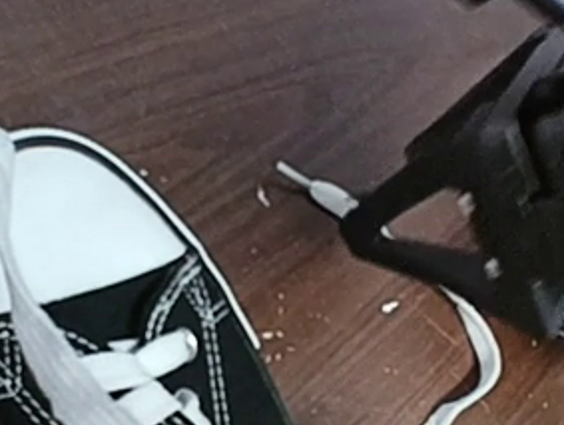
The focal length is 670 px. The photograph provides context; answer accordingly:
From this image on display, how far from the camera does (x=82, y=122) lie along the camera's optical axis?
0.764ft

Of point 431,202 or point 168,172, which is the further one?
point 431,202

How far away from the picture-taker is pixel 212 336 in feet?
0.616

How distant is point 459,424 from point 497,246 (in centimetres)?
12.2

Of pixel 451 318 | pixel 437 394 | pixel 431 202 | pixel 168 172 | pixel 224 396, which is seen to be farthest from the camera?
pixel 431 202

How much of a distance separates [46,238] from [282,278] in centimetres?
10.5

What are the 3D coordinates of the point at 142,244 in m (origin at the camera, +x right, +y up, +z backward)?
(-0.039, -0.009, -0.183)

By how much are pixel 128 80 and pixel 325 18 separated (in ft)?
0.416

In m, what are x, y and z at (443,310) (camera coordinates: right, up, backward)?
(0.071, -0.042, -0.288)

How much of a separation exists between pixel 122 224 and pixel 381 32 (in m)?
0.226

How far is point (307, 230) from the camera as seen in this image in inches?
10.48

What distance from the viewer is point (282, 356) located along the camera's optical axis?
0.234m

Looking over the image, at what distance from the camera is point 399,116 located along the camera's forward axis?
0.331 meters

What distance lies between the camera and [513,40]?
1.453ft

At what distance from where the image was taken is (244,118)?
0.275 metres

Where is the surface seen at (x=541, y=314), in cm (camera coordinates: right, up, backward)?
(7.3, -2.7, -17.7)

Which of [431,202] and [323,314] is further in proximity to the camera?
[431,202]

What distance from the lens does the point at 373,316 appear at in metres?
0.265

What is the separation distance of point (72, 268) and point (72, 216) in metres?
0.015

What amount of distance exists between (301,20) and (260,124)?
0.255 ft

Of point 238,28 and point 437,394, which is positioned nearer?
point 437,394

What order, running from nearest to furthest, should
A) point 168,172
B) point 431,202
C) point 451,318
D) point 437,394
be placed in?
1. point 168,172
2. point 437,394
3. point 451,318
4. point 431,202

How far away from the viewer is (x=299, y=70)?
0.307 metres
